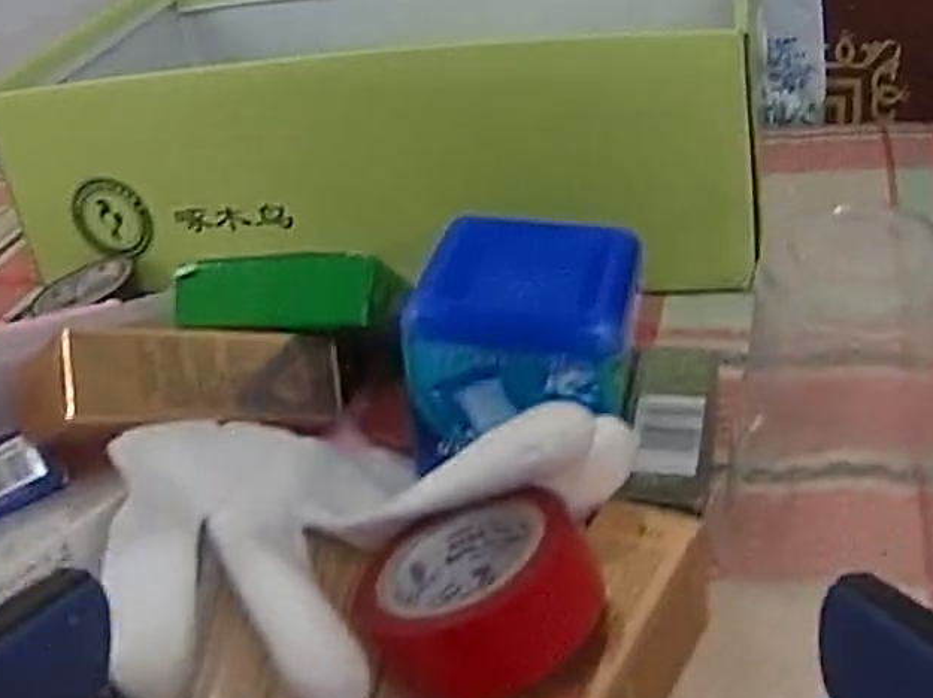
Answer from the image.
Is the red tape roll skinnier than 3.4 centimetres?
a: Yes
b: No
=> b: No
In the frame, is the red tape roll to the right or to the left of the green box at (345, 100)?
a: left
b: right
=> b: right
Toward the red tape roll, does the green box at (345, 100) need to move up or down in the image?
a: down
b: up
=> a: down
is the red tape roll farther from the camera than the green box at (345, 100) or closer? select one please
a: farther
b: closer
=> b: closer
